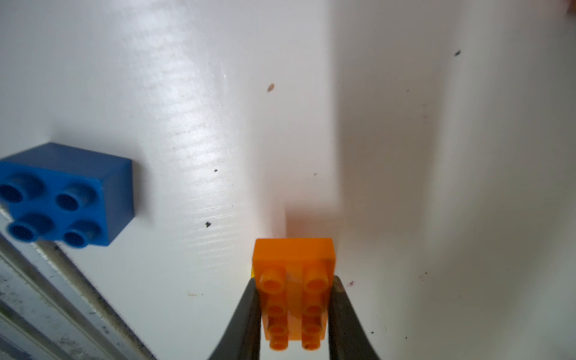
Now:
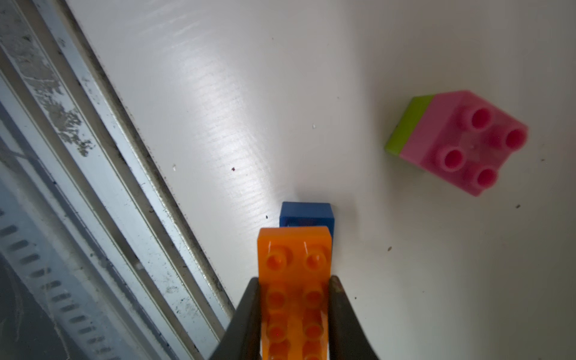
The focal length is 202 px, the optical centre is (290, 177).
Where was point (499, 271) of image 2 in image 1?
[410, 173]
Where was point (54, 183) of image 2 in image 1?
out of view
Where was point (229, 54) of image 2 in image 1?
out of view
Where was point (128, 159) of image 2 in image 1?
out of view
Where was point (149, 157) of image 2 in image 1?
out of view
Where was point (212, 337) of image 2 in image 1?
out of view
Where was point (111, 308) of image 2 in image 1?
out of view
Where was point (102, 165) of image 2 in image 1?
out of view
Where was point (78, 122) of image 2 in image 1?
out of view
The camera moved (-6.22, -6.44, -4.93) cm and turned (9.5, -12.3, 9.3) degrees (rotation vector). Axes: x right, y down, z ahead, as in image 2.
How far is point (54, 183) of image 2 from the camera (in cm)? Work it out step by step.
Match in image 1: out of view, so can't triangulate
Estimated depth ≈ 12.8 cm
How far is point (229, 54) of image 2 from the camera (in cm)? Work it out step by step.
Match in image 1: out of view, so can't triangulate
Estimated depth ≈ 11.2 cm
